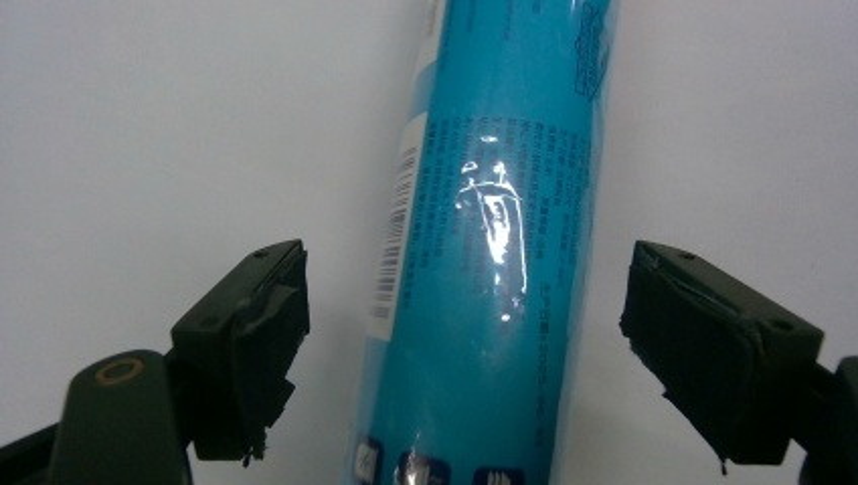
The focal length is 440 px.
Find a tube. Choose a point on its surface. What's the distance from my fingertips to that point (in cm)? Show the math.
Where the fingertips would meet: pixel (463, 267), depth: about 11.2 cm
Tube: pixel (486, 263), depth: about 10.1 cm
Ahead = object depth - fingertip depth = 10.1 - 11.2 = -1.1 cm
Right of the fingertips: about 0.5 cm
Down from the fingertips: about -0.2 cm
Straight-line distance = sqrt(ahead^2 + right^2 + down^2) = sqrt((-1.1)^2 + 0.5^2 + (-0.2)^2) = 1.2 cm
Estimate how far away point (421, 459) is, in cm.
9.4
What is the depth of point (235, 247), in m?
0.17
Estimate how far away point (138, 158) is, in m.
0.17
